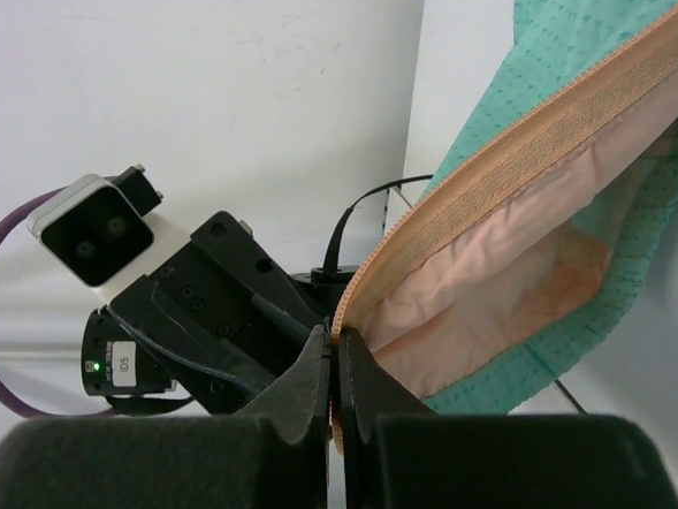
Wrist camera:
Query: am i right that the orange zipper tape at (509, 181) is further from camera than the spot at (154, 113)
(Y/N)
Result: N
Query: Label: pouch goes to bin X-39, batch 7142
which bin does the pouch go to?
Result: Bin X-39
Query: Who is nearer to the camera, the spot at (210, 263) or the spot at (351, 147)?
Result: spot at (210, 263)
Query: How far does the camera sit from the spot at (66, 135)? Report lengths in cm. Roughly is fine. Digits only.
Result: 69
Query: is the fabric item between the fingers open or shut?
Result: It's open, with the inside showing.
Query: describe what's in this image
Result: Black gripper fingers hold the orange edge of a teal fabric item with a pale pink lining, with another black robot arm carrying a camera on the left and a white surface behind.
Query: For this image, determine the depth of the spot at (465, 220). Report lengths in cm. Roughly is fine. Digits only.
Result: 14
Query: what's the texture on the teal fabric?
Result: It has a pattern of small dots or dimples all over.
